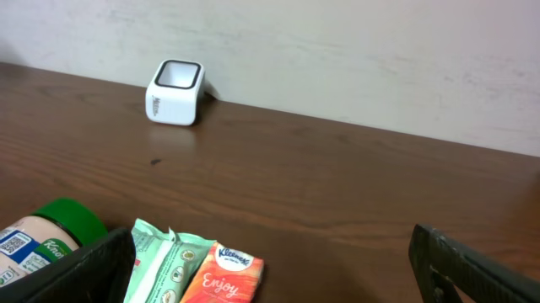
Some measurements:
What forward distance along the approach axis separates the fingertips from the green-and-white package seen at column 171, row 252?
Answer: 10.4 centimeters.
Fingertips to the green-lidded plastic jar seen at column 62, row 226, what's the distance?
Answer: 20.0 centimeters.
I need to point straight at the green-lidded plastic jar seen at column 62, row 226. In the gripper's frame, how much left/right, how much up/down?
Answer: Left by 16.1 centimeters / down by 7.1 centimeters.
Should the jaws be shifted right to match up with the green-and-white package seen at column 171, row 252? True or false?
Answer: False.
